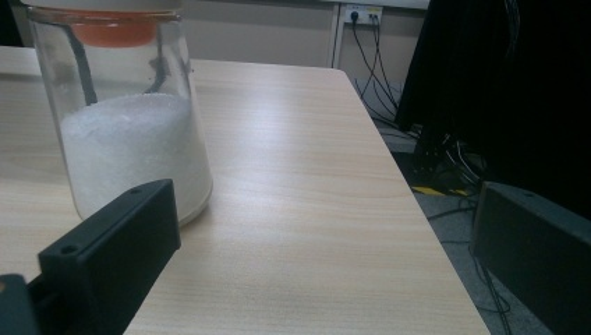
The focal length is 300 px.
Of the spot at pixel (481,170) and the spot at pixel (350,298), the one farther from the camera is the spot at pixel (481,170).
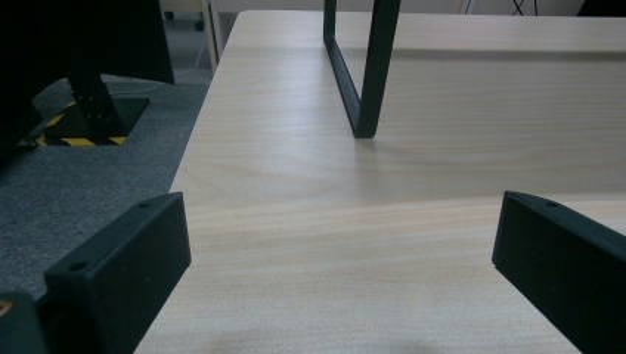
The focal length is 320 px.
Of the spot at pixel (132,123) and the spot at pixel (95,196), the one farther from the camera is the spot at pixel (132,123).
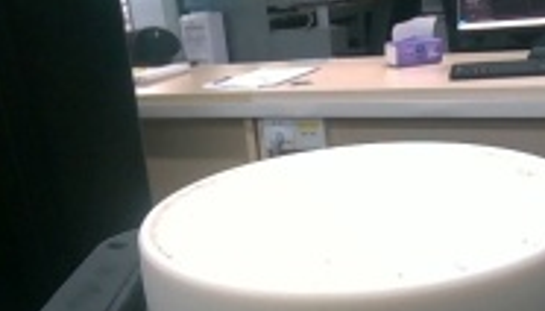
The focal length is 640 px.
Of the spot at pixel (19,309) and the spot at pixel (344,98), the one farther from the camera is the spot at pixel (19,309).
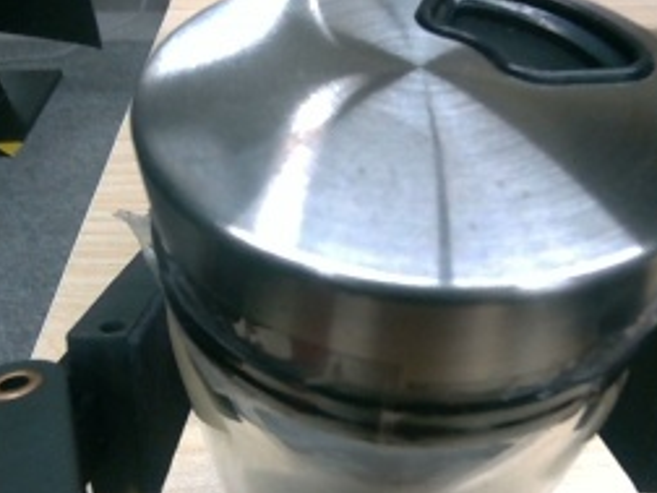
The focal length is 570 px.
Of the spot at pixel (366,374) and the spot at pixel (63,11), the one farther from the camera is the spot at pixel (63,11).
